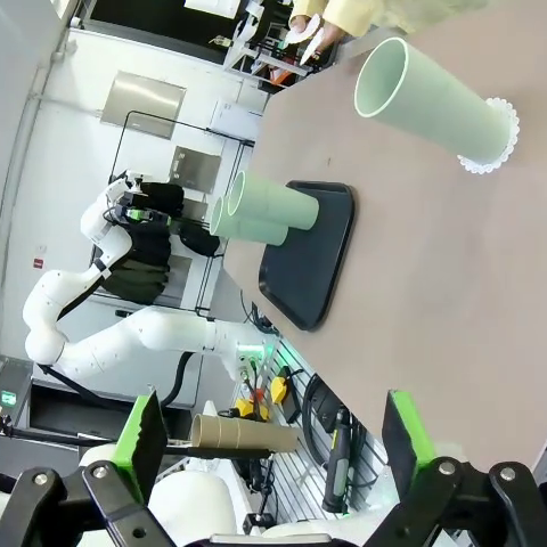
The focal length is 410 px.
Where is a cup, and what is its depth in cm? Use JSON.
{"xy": [256, 198], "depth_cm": 71.7}
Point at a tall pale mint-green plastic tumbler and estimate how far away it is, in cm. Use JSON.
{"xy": [403, 90], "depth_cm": 31.6}
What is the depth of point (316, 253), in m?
0.754
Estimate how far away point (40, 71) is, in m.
3.527
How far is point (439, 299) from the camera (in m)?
0.445
